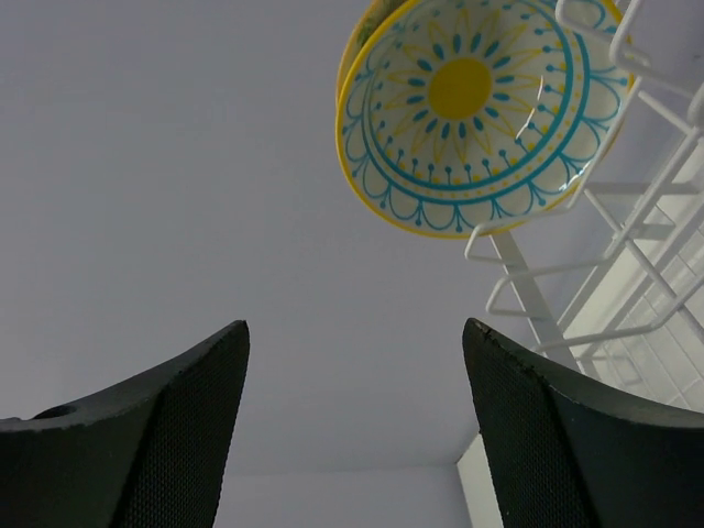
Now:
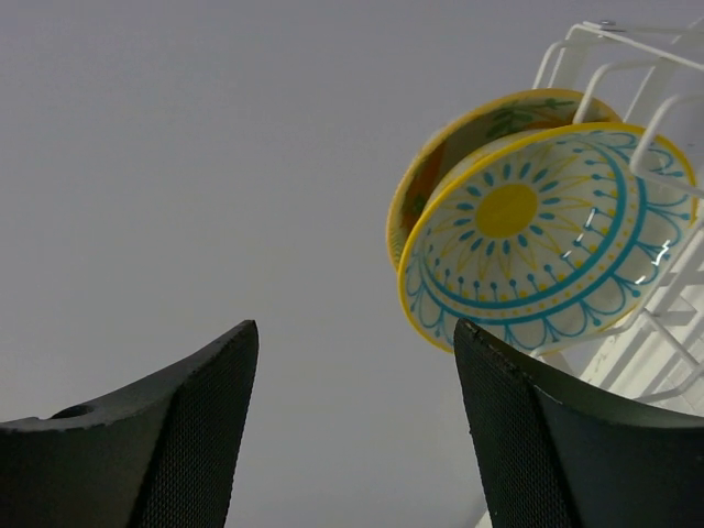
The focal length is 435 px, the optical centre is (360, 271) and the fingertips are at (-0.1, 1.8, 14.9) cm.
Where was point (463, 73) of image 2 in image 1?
out of view
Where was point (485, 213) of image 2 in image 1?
[438, 92]
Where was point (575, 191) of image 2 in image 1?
[528, 68]
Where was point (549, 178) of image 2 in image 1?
[501, 53]
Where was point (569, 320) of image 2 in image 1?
[516, 201]
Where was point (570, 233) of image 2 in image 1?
[524, 115]
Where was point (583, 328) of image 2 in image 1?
[529, 208]
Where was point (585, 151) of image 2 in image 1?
[532, 16]
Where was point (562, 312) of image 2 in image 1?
[511, 194]
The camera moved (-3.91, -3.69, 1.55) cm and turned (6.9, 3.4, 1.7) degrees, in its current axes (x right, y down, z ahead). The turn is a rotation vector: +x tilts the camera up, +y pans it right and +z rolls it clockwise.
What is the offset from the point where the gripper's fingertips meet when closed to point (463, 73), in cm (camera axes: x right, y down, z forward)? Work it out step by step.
Same point in image 1: out of view, so can't triangulate
Estimated depth: about 33.6 cm
Right of the camera: about 8.0 cm
Down from the camera: about -15.5 cm
Offset = (right, down, depth) - fingertips = (8.0, -15.5, 33.6) - (-0.1, 1.8, 14.9) = (8.1, -17.3, 18.7) cm
Between the fingers? no
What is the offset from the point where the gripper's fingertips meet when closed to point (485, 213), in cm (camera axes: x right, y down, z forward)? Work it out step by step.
Same point in image 1: (438, 92)
Lens distortion: small
With the camera's turn undone = (438, 92) rotated by (-6.9, -3.4, -1.7) degrees = (405, 150)
Parallax in x = 405 - 485 = -80 px
Pixels from centre = 405 - 360 = 45 px
Depth = (focal length * move right - pixels from centre * move ahead) / parallax = (435 * (-3.91) - 45 * 1.55) / (-80) = (-1700.85 - 69.75) / (-80) = -1770.6 / (-80) = 22.1 cm
Right of the camera = (x - centre x) * depth / focal length = (485 - 360) * 22.1 / 435 = 6.4 cm
Down from the camera = (y - centre y) * depth / focal length = (213 - 271) * 22.1 / 435 = -2.9 cm
Offset = (right, down, depth) - fingertips = (6.4, -2.9, 22.1) - (-0.1, 1.8, 14.9) = (6.5, -4.7, 7.2) cm
Between the fingers? no
